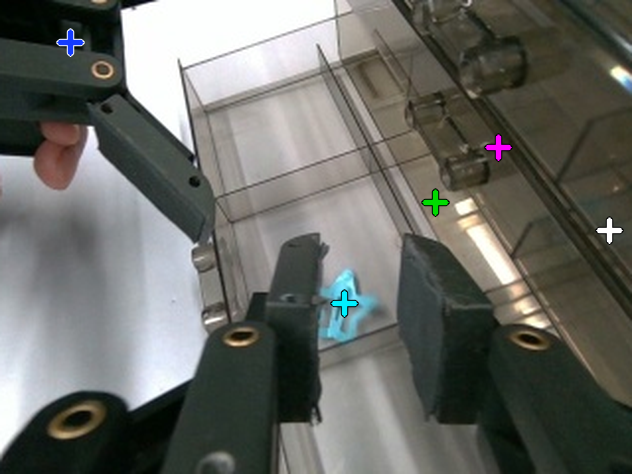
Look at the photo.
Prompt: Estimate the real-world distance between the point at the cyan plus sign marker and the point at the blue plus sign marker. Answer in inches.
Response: 4.6 in

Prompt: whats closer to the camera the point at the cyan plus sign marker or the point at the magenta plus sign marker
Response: I'd say the point at the magenta plus sign marker.

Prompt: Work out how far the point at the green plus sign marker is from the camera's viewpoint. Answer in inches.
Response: That's 6.9 in.

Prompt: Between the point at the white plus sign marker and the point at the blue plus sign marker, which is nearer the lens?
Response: The nearer one is the point at the white plus sign marker.

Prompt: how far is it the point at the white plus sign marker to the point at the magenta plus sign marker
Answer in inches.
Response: Looks like 1.4 in.

